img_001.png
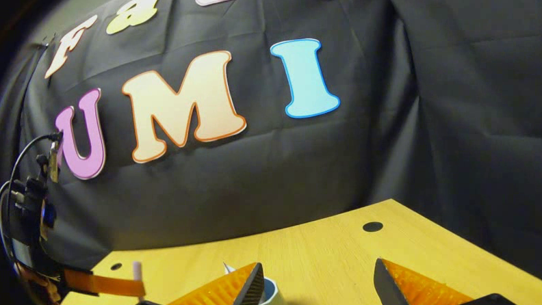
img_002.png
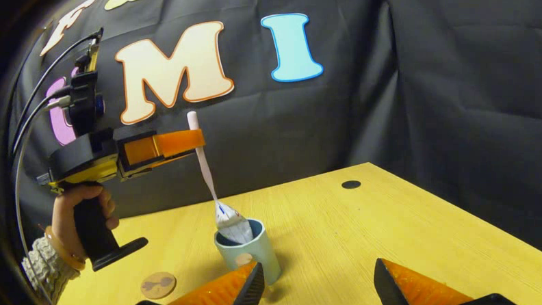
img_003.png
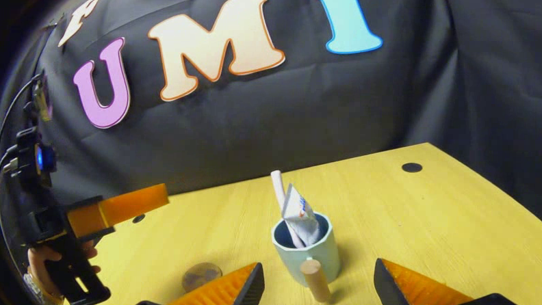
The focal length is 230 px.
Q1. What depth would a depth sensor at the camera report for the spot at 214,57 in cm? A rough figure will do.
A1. From the lens, the spot at 214,57 is about 56 cm away.

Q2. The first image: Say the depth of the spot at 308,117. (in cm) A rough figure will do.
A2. Along the camera's viewing axis, the spot at 308,117 is 63 cm out.

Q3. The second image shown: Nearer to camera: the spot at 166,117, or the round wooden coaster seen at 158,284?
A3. Looking at the spot at 166,117 and the round wooden coaster seen at 158,284, the camera sits closer to the round wooden coaster seen at 158,284.

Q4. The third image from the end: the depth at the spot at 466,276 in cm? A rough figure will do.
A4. The z-distance from the camera to the spot at 466,276 is 20 cm.

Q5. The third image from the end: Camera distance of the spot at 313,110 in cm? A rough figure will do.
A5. Along the camera's viewing axis, the spot at 313,110 is 63 cm out.

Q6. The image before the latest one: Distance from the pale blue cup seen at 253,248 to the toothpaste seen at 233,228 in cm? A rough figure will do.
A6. A straight line from the toothpaste seen at 233,228 to the pale blue cup seen at 253,248 would be 4 cm long.

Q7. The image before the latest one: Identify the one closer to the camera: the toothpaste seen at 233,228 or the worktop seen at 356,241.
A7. Of the toothpaste seen at 233,228 and the worktop seen at 356,241, the camera is closer to the toothpaste.

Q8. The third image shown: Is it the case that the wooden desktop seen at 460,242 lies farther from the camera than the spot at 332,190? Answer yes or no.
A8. no

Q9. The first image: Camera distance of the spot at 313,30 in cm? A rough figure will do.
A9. Seen from the camera, the spot at 313,30 lies at a depth of 63 cm.

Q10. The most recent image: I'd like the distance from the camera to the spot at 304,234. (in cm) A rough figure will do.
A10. Measured from the camera, the spot at 304,234 is 23 cm away.

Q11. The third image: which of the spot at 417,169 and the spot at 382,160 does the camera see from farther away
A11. Of the spot at 417,169 and the spot at 382,160, the one with the larger depth is the spot at 382,160.

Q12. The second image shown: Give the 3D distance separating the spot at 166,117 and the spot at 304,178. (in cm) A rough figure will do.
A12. The spot at 166,117 and the spot at 304,178 sit about 50 cm from each other.

